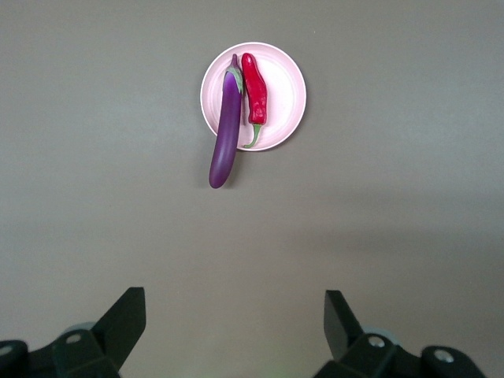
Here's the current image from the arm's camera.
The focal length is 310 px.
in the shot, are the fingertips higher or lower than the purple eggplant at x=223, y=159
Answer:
lower
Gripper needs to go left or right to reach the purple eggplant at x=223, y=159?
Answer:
left
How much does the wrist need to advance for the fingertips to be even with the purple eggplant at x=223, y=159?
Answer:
0.390m
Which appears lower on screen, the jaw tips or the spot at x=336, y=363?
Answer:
the spot at x=336, y=363
